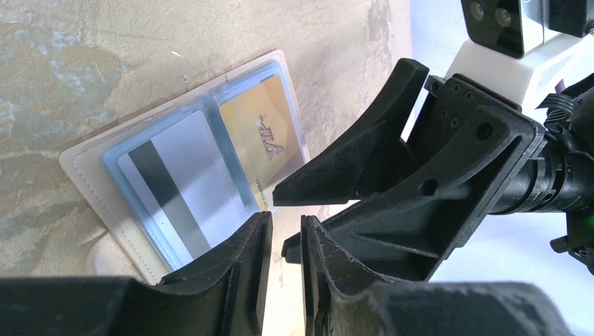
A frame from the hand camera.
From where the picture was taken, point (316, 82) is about 0.28 m away.
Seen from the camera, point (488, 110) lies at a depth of 0.13 m.
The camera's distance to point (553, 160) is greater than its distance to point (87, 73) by 0.04 m.
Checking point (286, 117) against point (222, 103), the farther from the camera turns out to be point (286, 117).
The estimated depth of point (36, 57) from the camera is 0.12 m.
